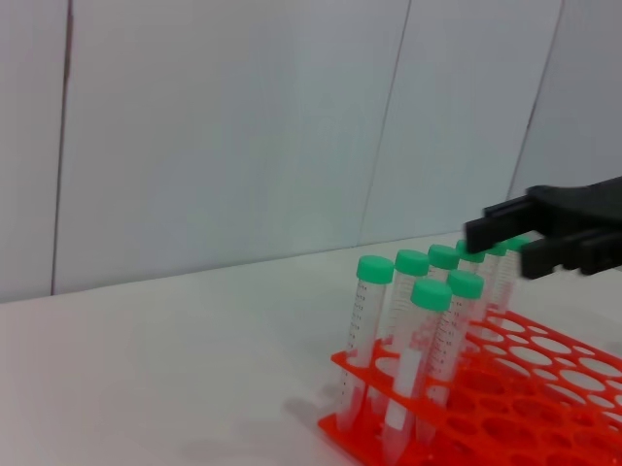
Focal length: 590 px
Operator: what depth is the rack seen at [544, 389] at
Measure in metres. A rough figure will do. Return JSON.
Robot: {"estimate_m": 0.37}
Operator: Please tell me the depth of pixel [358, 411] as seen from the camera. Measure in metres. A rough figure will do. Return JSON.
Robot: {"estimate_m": 0.36}
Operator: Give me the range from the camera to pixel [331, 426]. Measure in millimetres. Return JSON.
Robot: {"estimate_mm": 369}
